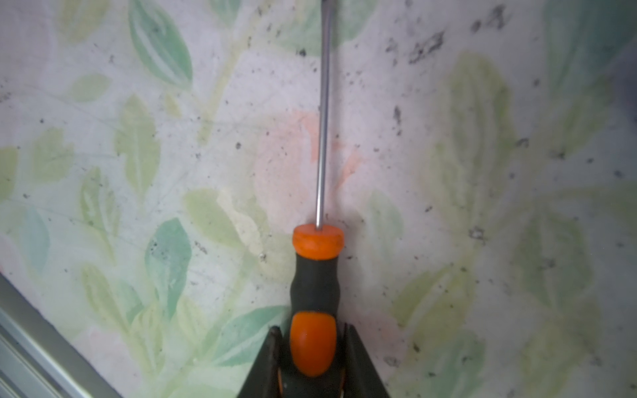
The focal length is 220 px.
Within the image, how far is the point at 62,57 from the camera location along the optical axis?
0.095 m

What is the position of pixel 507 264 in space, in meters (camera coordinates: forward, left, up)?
(0.082, -0.072, -0.020)

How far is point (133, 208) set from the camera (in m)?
0.103

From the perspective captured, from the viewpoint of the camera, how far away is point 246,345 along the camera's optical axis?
0.107m

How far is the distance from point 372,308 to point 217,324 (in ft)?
0.241

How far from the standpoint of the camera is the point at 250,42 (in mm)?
83

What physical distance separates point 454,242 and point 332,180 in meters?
0.051

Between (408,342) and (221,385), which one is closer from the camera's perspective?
(408,342)

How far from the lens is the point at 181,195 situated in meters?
0.098

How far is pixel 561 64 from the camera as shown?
0.228ft

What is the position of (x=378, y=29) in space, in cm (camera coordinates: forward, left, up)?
(7.6, -2.2, 5.7)

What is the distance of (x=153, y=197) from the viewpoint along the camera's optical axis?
0.100 m

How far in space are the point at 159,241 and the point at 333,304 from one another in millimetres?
84

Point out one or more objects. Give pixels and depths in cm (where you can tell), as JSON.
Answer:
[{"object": "screwdriver", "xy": [315, 286], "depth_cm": 7.8}, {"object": "metal strip", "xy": [34, 327]}]

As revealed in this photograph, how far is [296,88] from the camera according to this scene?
8.3cm

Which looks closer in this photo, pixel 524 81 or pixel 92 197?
pixel 524 81

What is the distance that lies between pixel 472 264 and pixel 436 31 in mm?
77

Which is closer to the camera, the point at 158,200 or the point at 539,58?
the point at 539,58
